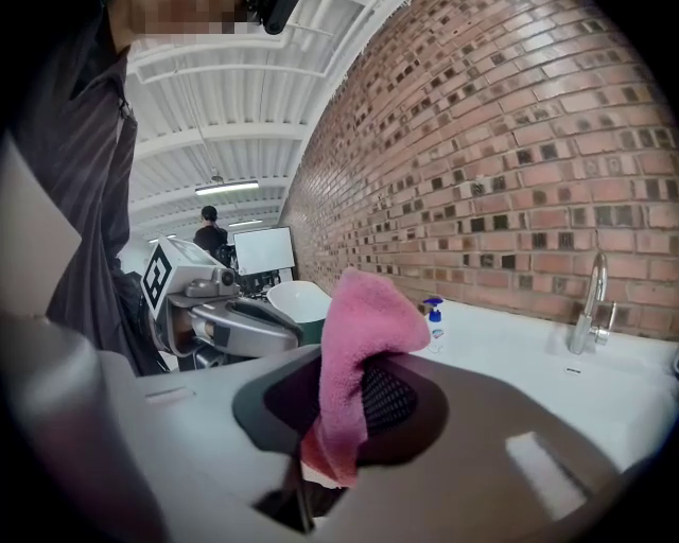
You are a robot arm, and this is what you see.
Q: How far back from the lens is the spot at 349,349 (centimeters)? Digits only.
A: 7.3
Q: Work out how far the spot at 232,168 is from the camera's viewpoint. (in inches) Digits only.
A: 100.8
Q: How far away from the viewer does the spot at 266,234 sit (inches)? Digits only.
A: 126.6
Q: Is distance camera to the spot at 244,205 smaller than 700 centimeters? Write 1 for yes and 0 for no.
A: 1
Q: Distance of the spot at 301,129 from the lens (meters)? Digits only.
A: 1.834
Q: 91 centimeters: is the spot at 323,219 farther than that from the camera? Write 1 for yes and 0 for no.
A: 1
